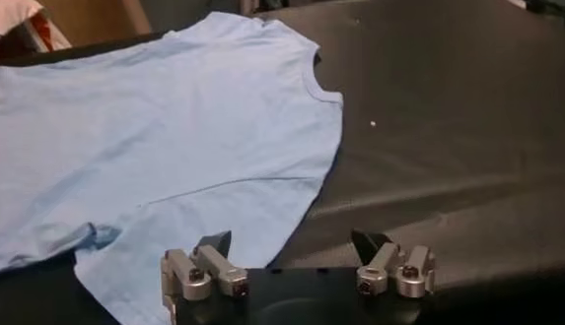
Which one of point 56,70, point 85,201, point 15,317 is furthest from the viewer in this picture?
point 56,70

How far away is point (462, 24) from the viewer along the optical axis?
0.465 m

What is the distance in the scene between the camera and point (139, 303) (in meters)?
0.225

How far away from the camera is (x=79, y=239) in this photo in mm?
263

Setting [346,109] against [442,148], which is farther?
[346,109]

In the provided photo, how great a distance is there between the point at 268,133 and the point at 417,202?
0.514 feet

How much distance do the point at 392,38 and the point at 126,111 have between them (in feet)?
1.201

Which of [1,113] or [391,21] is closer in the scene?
[1,113]

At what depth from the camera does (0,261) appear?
26.0cm

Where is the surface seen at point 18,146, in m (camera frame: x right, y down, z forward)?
(-0.299, -0.018, 0.358)

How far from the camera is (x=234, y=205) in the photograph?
0.276 meters

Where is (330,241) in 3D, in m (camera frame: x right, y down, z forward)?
(0.037, 0.061, 0.248)

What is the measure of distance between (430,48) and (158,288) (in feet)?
1.381

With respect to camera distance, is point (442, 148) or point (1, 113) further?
point (1, 113)

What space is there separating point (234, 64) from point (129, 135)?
169 millimetres

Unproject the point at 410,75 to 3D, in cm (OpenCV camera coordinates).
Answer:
(15.3, -10.5, 38.9)

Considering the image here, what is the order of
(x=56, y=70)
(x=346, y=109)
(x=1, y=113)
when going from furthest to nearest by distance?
(x=56, y=70) > (x=1, y=113) > (x=346, y=109)

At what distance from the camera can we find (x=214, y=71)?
0.432 metres

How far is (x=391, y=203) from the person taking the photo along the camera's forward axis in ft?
0.874

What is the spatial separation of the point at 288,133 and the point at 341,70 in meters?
0.133

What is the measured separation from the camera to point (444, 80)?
377mm

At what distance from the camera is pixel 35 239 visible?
10.66 inches

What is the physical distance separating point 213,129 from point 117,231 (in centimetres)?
13.9
